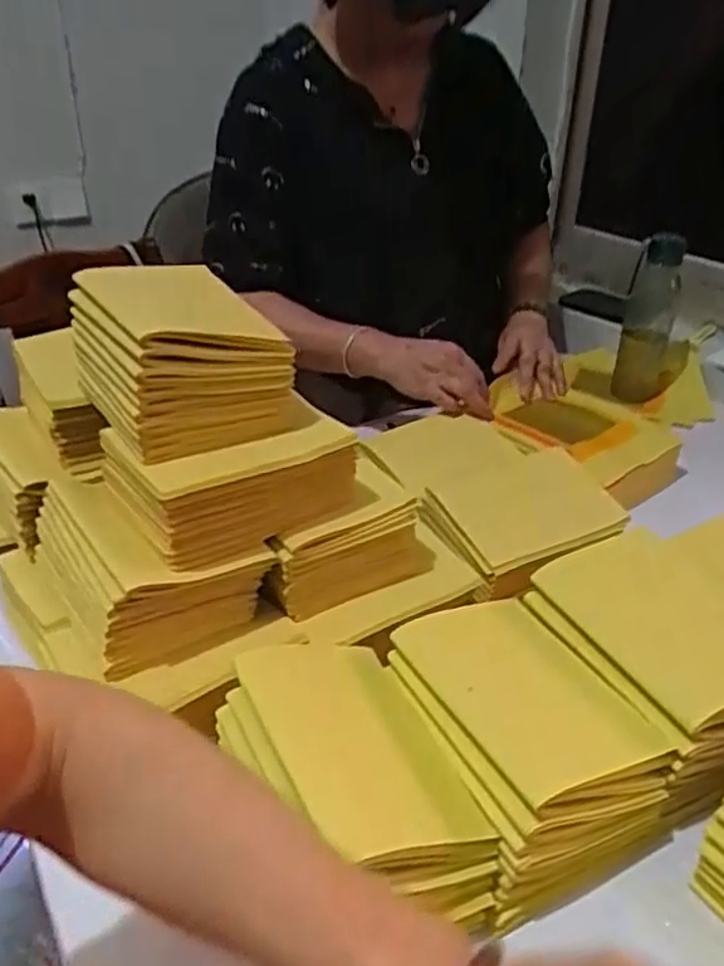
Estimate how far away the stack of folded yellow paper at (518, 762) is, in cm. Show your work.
Edge pixels: (477, 603), (589, 884)
Actual size ≈ 20.6 cm
Size in the image = √((589 − 477)² + (884 − 603)²) = 302 px
Focal length ≈ 740 px
Distance from the camera = focal length × actual size ÷ size in the image = 740 × 20.6 ÷ 302 = 50.5 cm
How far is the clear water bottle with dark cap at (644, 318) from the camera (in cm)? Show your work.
Edge pixels: (665, 232), (633, 404)
Actual size ≈ 25.0 cm
Size in the image = √((665 − 633)² + (404 − 232)²) = 175 px
Distance from the camera = focal length × actual size ÷ size in the image = 740 × 25.0 ÷ 175 = 105.7 cm
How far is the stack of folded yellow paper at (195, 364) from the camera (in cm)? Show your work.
Edge pixels: (78, 364), (293, 364)
Actual size ≈ 16.5 cm
Size in the image = 293 − 78 = 215 px
Distance from the camera = focal length × actual size ÷ size in the image = 740 × 16.5 ÷ 215 = 56.8 cm
